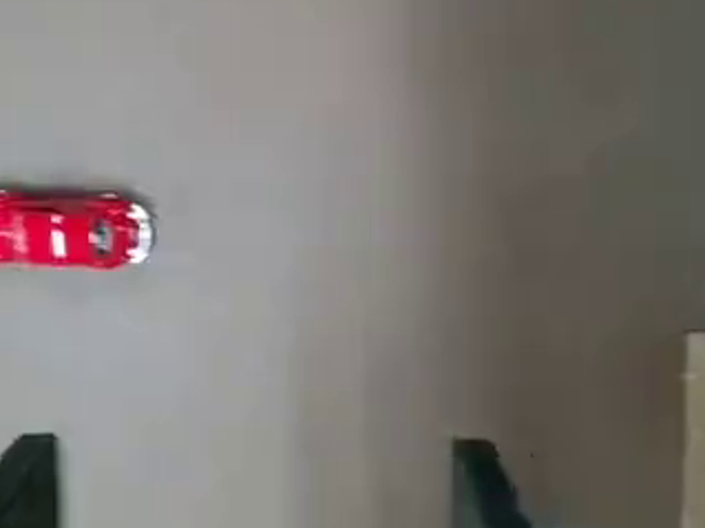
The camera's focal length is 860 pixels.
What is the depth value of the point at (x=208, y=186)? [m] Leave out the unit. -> 0.540
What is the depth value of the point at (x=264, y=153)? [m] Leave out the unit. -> 0.536
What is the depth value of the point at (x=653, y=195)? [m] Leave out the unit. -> 0.554
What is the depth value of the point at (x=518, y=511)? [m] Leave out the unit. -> 0.123
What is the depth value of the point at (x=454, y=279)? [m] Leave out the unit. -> 0.563
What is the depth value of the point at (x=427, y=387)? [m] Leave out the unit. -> 0.583
